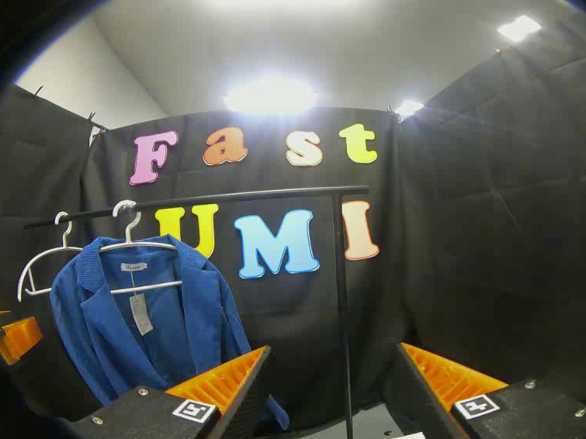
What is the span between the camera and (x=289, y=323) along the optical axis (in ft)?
3.241

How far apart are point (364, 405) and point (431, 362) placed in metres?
1.483

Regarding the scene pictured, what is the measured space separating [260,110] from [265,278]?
0.998 metres

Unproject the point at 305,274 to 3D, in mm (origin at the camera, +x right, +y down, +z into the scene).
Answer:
(50, 269, 1056)

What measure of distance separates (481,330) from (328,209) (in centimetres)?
87.0

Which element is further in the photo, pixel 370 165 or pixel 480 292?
pixel 370 165

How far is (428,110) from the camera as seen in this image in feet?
3.249

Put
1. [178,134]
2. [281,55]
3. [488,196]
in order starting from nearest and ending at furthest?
[488,196] → [178,134] → [281,55]

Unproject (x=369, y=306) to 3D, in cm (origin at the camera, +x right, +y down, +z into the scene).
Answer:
(34.4, 45.9, 104.7)

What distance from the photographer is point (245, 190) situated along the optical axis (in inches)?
44.86

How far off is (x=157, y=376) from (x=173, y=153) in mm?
1142

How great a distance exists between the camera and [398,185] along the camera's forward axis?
3.825ft

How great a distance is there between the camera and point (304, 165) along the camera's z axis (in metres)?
1.193

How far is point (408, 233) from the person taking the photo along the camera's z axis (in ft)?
3.536

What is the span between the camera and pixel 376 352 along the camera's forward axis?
1015mm

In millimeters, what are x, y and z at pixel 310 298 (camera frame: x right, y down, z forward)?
(71, 389, 1036)

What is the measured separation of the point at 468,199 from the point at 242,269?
964 millimetres

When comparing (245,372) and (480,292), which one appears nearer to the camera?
(245,372)

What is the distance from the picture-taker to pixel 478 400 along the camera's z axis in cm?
4.7

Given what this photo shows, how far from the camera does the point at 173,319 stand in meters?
0.447

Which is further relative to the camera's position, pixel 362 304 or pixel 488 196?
pixel 362 304

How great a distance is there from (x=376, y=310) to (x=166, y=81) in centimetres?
340.9

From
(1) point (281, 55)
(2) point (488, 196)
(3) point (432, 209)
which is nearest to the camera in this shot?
(2) point (488, 196)
